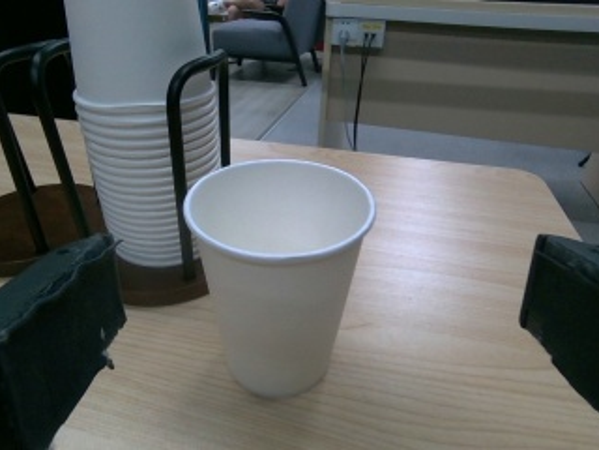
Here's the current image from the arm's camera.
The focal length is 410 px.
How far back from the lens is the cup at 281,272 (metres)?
0.13 m from the camera.
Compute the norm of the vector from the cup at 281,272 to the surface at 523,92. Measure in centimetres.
My estimate is 146 cm.
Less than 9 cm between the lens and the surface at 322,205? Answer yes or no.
no
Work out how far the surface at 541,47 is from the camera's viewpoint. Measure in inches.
The depth is 49 in.
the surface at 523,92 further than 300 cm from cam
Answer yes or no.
no
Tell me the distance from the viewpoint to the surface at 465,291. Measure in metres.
0.26 m.
